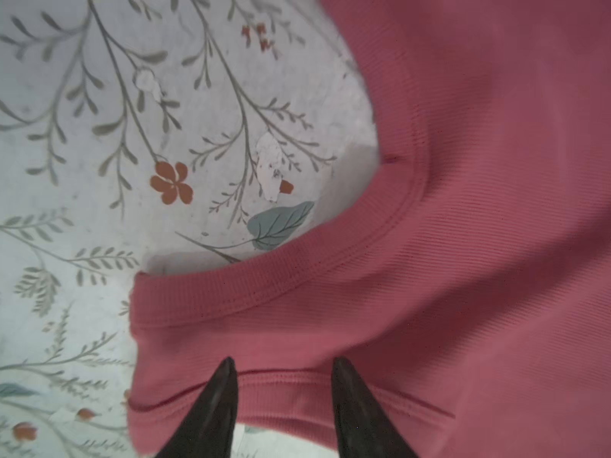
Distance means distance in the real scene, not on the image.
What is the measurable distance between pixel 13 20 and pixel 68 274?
0.098 metres

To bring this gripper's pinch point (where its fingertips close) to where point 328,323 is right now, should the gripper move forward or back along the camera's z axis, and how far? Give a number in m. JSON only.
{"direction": "forward", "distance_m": 0.028}

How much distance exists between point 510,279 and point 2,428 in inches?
10.17

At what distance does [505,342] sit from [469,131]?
9.2cm

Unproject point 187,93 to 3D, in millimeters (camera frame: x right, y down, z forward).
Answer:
(-50, -53, 104)

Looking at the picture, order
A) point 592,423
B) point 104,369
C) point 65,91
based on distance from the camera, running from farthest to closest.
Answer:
point 592,423 > point 104,369 > point 65,91

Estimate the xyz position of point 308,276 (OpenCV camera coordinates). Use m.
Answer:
(0.001, 0.021, 0.120)

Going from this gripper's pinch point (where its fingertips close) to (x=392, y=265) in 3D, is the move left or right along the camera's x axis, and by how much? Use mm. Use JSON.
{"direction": "right", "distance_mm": 47}

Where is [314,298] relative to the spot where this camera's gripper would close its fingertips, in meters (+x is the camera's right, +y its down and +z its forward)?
(0.011, -0.020, 0.027)

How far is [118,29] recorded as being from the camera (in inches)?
3.82

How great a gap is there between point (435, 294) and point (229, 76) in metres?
0.132

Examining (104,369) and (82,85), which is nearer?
(82,85)

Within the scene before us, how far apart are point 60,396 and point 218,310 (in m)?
0.094

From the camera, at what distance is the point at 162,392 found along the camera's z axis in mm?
115

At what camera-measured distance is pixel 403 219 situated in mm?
115

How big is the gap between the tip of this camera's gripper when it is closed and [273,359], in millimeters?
35

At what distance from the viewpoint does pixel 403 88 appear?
0.368ft

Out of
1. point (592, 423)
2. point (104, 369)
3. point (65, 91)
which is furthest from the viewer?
point (592, 423)

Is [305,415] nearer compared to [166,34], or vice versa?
[166,34]

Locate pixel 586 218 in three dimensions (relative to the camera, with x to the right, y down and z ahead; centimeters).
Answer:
(12.6, -0.5, 12.5)

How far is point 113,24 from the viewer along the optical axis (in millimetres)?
97

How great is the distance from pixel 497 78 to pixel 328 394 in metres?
0.153

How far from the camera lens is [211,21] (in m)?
0.101

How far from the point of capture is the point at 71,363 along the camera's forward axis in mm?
118

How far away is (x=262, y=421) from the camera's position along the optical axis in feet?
0.433

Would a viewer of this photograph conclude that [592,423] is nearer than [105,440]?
No

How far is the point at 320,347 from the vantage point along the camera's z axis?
0.417 ft
